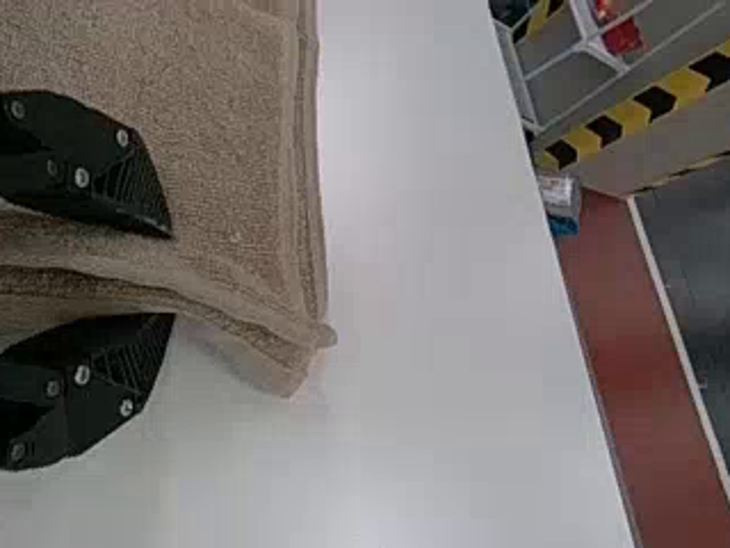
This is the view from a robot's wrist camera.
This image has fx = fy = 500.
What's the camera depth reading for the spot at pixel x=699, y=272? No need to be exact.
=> 3.1 m from the camera.
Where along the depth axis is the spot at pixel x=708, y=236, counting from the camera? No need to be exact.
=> Maybe 3.4 m.
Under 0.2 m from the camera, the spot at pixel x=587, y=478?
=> Nope
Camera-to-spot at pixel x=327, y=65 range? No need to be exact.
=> That's 0.3 m.
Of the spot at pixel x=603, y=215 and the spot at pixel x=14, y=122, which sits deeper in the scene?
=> The spot at pixel x=603, y=215 lies farther out.
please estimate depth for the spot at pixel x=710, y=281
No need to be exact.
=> It's 3.2 m away.
